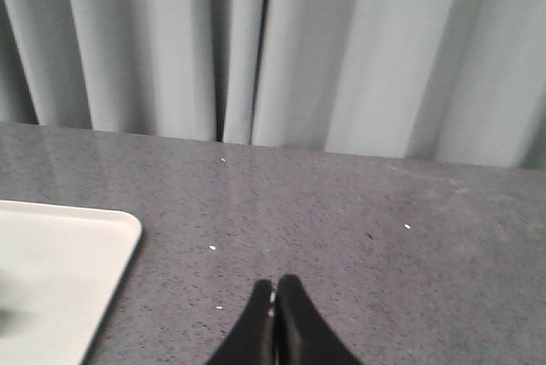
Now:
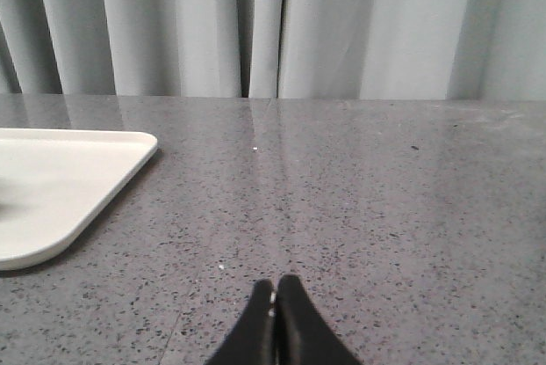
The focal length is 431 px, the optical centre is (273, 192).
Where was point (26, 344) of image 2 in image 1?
out of view
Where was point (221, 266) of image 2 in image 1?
out of view
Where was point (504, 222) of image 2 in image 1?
[430, 344]
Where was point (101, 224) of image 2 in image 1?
[99, 341]
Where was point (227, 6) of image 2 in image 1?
[207, 62]
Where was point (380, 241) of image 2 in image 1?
out of view
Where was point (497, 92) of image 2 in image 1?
[449, 150]
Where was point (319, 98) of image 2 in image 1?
[290, 148]
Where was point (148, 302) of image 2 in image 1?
out of view
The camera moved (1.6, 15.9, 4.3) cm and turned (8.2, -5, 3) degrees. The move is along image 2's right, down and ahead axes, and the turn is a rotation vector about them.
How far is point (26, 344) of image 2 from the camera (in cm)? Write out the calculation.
In image 1: out of view, so can't triangulate
Depth ≈ 21.1 cm
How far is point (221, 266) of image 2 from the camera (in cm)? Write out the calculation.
In image 1: out of view, so can't triangulate
Depth ≈ 26.4 cm
